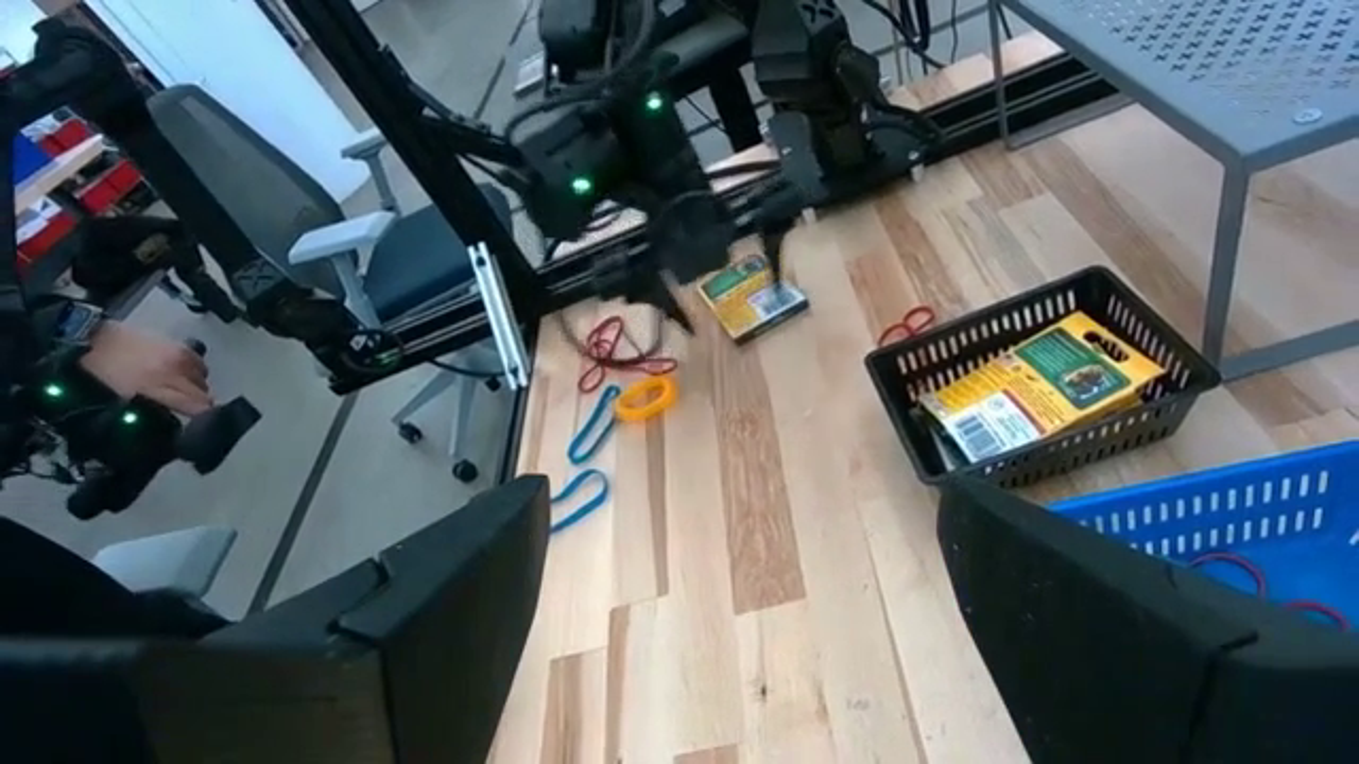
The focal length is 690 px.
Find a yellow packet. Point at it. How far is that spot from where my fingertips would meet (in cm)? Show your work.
Where the fingertips would meet: pixel (747, 501), depth ≈ 10.9 cm
Yellow packet: pixel (1073, 374), depth ≈ 40.2 cm
Forward = object depth − fingertip depth = 40.2 − 10.9 = 29.3 cm
Right of the fingertips ≈ 22.0 cm
Down from the fingertips ≈ -2.4 cm
Distance = √(forward² + right² + down²) = √(29.3² + 22.0² + (-2.4)²) = 36.7 cm
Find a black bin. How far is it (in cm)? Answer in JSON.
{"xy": [918, 363], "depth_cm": 45.0}
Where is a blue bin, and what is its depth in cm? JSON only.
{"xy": [1266, 510], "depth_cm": 31.8}
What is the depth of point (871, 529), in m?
0.424
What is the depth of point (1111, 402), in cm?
38.0
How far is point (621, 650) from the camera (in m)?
0.439
